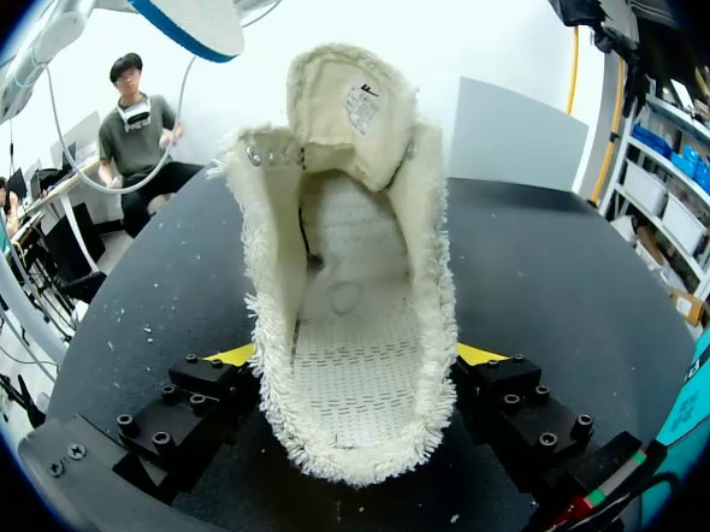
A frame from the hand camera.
Prompt: In terms of distance to the camera, which is greater: the spot at pixel x=384, y=104 or the shoe at x=354, y=283? Reply in plain English.
Response: That's the shoe at x=354, y=283.

Prompt: In terms of distance to the camera, which is greater: the spot at pixel x=492, y=388 or the spot at pixel x=324, y=96? Reply in plain English.
Response: That's the spot at pixel x=324, y=96.

Prompt: In terms of distance to the camera, which is greater: the spot at pixel x=237, y=295 or the spot at pixel x=179, y=386? Reply in plain English.
Response: That's the spot at pixel x=237, y=295.

